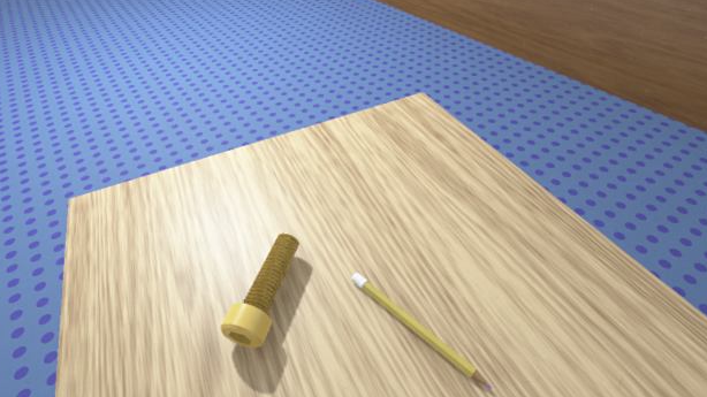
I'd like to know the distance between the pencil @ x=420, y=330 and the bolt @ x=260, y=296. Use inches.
4.5 inches

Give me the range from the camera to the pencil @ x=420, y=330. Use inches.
10.4 inches

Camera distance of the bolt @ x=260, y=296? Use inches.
10.5 inches

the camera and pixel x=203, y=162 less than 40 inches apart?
Yes

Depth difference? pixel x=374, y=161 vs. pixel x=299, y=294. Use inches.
4.4 inches

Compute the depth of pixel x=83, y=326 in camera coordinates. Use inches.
11.1 inches

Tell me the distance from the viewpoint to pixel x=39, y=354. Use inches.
10.5 inches

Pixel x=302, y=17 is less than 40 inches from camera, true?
Yes

